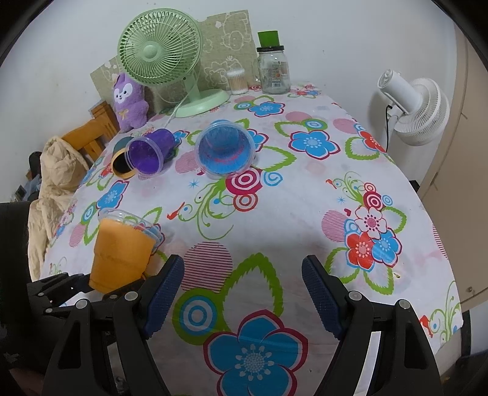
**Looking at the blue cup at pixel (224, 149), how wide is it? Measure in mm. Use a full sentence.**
For the blue cup at pixel (224, 149), the width is 77 millimeters.

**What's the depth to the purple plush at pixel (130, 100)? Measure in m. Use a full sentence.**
The distance from the camera to the purple plush at pixel (130, 100) is 0.445 meters.

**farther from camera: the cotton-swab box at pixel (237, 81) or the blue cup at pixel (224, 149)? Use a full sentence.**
Seen from the camera, of the cotton-swab box at pixel (237, 81) and the blue cup at pixel (224, 149) the further one is the cotton-swab box.

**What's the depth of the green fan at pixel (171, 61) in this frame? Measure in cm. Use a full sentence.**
The green fan at pixel (171, 61) has a depth from the camera of 29.7 centimeters.

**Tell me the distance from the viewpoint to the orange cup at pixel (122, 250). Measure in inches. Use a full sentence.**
From the viewpoint of this photo, the orange cup at pixel (122, 250) is 5.9 inches away.

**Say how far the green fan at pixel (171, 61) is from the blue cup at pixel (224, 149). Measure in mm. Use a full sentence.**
Measured in 3D, the distance from the green fan at pixel (171, 61) to the blue cup at pixel (224, 149) is 268 millimeters.

